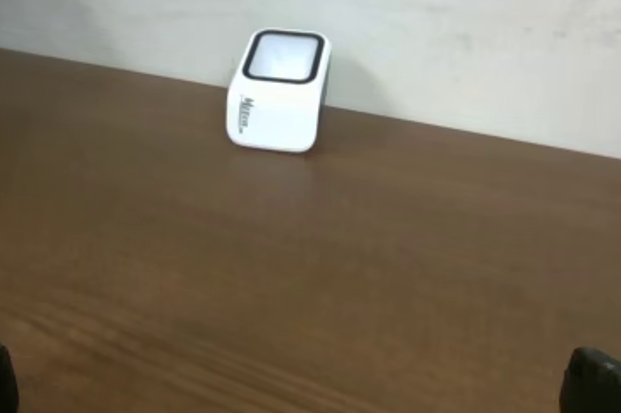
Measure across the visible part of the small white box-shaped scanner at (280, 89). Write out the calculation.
Actual size: about 8.8 cm
Opposite edges: (233, 82), (321, 96)
Size in the image = sqrt((321 - 233)^2 + (96 - 82)^2) = 89 px
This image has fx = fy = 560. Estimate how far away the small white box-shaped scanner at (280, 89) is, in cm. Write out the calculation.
Depth = focal length * actual size / size in the image = 560 * 8.8 / 89 = 55.4 cm
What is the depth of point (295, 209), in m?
0.465
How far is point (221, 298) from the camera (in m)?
0.365
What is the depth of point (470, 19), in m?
0.565
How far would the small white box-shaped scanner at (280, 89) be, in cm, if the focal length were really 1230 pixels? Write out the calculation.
Depth = focal length * actual size / size in the image = 1230 * 8.8 / 89 = 121.6 cm
